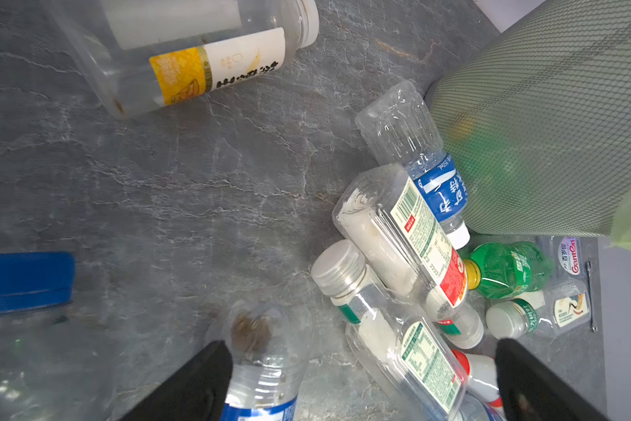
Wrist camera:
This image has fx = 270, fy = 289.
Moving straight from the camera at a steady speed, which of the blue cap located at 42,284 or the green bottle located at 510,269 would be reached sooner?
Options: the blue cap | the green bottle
the blue cap
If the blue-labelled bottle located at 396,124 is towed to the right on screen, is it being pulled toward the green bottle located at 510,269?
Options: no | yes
yes
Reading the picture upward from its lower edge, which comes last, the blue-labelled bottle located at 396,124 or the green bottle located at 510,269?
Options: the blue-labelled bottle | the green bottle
the blue-labelled bottle
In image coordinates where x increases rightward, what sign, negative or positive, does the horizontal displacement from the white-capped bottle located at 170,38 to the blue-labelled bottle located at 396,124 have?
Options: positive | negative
positive
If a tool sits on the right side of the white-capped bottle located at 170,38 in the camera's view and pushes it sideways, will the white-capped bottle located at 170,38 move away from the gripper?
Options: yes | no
yes
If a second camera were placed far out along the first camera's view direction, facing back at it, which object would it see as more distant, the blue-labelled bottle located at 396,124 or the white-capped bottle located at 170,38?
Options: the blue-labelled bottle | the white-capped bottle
the white-capped bottle
